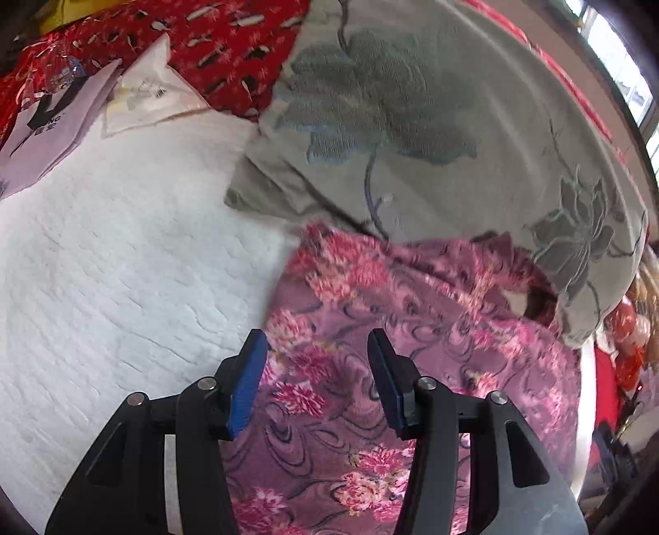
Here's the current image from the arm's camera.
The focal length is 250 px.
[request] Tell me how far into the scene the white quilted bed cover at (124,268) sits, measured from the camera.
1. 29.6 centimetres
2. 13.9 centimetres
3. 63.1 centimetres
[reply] 2.
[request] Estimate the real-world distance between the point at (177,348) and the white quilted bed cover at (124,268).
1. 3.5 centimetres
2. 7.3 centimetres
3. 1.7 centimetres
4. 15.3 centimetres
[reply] 2.
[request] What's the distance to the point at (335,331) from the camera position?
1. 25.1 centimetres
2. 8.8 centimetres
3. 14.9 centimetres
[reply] 3.
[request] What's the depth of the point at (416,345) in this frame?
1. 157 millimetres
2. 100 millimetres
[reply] 1.
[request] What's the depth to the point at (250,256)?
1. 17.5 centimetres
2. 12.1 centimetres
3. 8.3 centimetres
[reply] 1.
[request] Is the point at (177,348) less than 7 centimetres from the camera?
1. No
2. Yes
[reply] 1.
